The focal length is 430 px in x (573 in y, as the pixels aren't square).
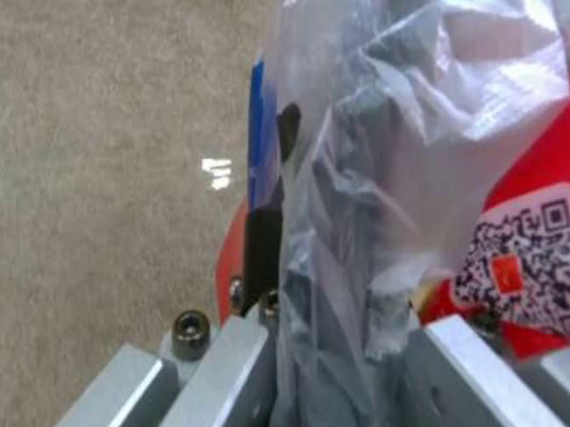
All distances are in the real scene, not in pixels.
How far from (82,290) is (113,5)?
0.287 metres

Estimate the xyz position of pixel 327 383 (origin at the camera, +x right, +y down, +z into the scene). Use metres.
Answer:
(0.009, 0.026, 0.088)

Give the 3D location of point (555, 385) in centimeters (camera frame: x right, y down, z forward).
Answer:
(4.8, 2.3, 7.8)

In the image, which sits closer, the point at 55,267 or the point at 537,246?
the point at 537,246

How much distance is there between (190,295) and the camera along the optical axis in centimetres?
43.5

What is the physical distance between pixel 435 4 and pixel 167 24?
522 millimetres

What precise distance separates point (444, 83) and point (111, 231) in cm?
40.6

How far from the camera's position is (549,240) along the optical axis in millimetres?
96

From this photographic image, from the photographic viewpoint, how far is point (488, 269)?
10.8 cm

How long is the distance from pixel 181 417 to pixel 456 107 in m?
0.068

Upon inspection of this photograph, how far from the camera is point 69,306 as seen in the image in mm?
395

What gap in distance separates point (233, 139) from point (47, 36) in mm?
236

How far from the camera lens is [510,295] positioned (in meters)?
0.105

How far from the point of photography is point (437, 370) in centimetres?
8.4

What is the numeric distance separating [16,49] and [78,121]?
10.0cm

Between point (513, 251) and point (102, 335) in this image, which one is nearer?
point (513, 251)

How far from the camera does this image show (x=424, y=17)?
0.280 feet

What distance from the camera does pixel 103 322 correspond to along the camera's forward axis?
40.0 cm

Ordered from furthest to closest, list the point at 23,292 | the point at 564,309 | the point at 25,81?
the point at 25,81 → the point at 23,292 → the point at 564,309

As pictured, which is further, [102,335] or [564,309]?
[102,335]

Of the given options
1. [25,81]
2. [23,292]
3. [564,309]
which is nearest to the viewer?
[564,309]

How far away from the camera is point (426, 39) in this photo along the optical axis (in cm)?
8.5

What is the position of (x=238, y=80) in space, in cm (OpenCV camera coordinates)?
(-6.1, -13.0, 55.3)
